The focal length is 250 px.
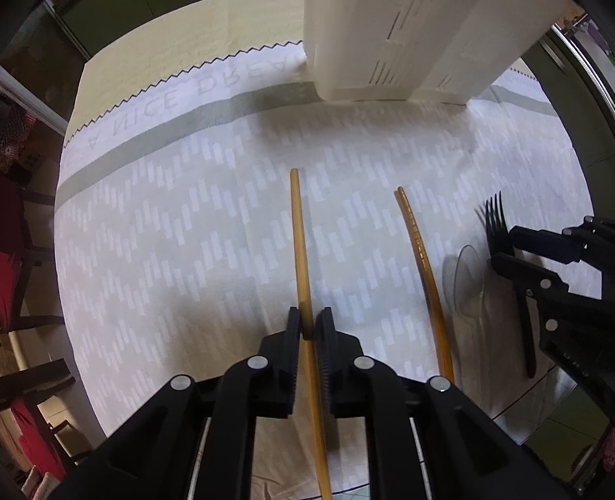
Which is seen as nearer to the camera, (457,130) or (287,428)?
(287,428)

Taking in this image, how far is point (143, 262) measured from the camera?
12.7 cm

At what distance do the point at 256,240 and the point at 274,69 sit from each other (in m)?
0.13

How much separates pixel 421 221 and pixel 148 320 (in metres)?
0.18

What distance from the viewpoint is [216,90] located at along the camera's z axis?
14.1 cm

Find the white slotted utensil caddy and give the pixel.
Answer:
[411, 45]

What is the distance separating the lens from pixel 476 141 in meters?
0.15

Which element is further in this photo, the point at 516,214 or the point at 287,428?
the point at 516,214

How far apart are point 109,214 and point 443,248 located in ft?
0.73

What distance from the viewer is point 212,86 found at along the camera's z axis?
141 mm

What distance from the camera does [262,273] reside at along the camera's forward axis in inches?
5.10

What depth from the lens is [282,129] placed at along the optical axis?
0.455 feet

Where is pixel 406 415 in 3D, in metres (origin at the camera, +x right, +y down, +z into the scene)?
(0.027, 0.045, 0.052)

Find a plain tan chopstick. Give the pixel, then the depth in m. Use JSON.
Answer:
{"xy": [300, 241], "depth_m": 0.131}

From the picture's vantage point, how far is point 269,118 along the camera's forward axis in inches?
5.48

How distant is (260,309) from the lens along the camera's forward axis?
0.13m

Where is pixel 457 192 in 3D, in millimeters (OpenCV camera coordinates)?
(100, -39, 140)

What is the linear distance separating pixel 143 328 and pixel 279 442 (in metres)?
0.11
